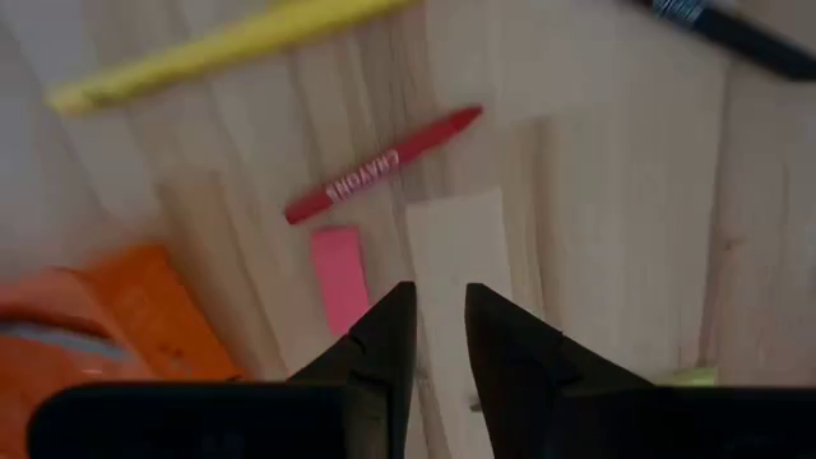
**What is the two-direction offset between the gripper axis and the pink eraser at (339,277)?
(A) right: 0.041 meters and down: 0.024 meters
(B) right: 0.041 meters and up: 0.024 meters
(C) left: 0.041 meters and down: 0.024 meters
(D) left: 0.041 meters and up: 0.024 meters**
C

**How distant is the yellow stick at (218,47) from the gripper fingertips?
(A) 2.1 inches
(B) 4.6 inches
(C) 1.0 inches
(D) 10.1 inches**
B

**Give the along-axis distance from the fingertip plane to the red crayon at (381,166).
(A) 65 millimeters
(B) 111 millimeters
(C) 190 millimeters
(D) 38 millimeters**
A

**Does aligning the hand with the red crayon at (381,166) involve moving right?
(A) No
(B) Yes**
A

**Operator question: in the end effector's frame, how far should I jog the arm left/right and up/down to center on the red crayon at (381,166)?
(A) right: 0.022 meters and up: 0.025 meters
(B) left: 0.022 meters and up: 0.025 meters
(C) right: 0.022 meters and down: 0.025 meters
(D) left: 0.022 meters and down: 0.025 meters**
B

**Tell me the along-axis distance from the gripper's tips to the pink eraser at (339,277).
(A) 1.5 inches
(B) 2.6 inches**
B

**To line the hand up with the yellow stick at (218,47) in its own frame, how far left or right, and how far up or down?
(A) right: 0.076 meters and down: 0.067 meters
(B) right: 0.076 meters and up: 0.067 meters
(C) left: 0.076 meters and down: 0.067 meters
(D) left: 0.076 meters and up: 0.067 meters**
D

